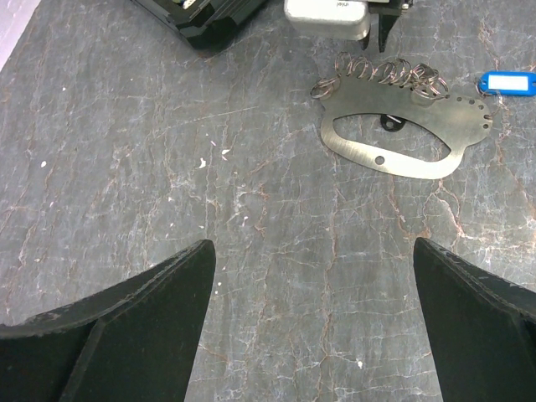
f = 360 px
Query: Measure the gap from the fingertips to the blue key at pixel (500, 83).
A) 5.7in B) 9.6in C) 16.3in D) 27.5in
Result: B
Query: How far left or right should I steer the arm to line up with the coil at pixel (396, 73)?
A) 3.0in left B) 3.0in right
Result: B
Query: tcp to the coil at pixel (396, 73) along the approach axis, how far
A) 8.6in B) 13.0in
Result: A
